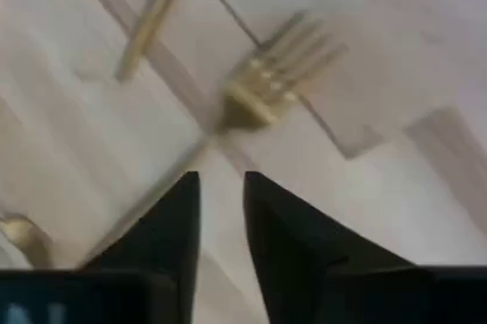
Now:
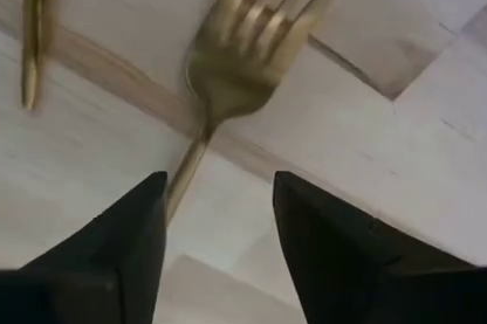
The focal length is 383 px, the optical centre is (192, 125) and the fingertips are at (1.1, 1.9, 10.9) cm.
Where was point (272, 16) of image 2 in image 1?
[281, 74]
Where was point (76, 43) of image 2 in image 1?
[162, 53]
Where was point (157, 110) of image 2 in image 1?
[193, 109]
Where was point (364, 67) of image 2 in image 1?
[335, 131]
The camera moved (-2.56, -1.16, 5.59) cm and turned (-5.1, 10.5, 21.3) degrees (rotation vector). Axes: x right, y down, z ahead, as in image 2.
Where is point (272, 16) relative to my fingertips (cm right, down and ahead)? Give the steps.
In image 1: (281, 74)
Lens distortion: small
Without the rotation = (281, 74) rotated by (5.1, -10.5, -21.3) degrees = (181, 25)
Disparity in x = 181 - 272 = -91 px
Pixels from centre = 181 - 192 = -11 px
Depth = (focal length * move right - pixels from centre * move ahead) / disparity = (383 * (-2.56) - (-11) * 5.59) / (-91) = (-980.48 - (-61.49)) / (-91) = -918.99 / (-91) = 10.1 cm
Right of the camera = (x - centre x) * depth / focal length = (272 - 192) * 10.1 / 383 = 2.1 cm
Down from the camera = (y - centre y) * depth / focal length = (16 - 125) * 10.1 / 383 = -2.9 cm
Offset = (right, down, depth) - fingertips = (2.1, -2.9, 10.1) - (1.1, 1.9, 10.9) = (1.0, -4.8, -0.8) cm
Would closing now pinch that exact spot? no
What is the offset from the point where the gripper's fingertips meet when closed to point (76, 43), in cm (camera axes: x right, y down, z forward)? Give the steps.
In image 1: (162, 53)
Lens distortion: small
Without the rotation = (162, 53) rotated by (5.1, -10.5, -21.3) degrees = (57, 45)
Disparity in x = 57 - 76 = -19 px
Pixels from centre = 57 - 192 = -135 px
Depth = (focal length * move right - pixels from centre * move ahead) / disparity = (383 * (-2.56) - (-135) * 5.59) / (-19) = (-980.48 - (-754.65)) / (-19) = -225.83 / (-19) = 11.9 cm
Right of the camera = (x - centre x) * depth / focal length = (76 - 192) * 11.9 / 383 = -3.6 cm
Down from the camera = (y - centre y) * depth / focal length = (43 - 125) * 11.9 / 383 = -2.5 cm
Offset = (right, down, depth) - fingertips = (-3.6, -2.5, 11.9) - (1.1, 1.9, 10.9) = (-4.7, -4.4, 1.0) cm
Would closing now pinch that exact spot? no
